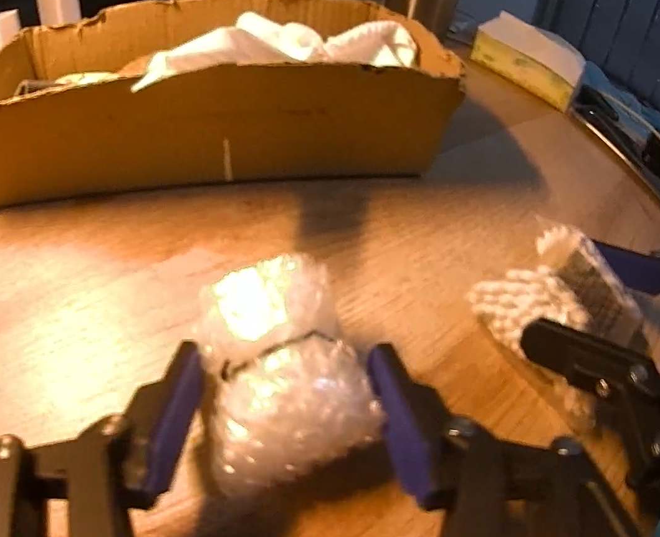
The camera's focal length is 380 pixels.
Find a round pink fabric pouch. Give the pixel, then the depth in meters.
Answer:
not found
So how far away from us is the bubble wrap in this picture? Report lengths in meters.
Answer:
0.096
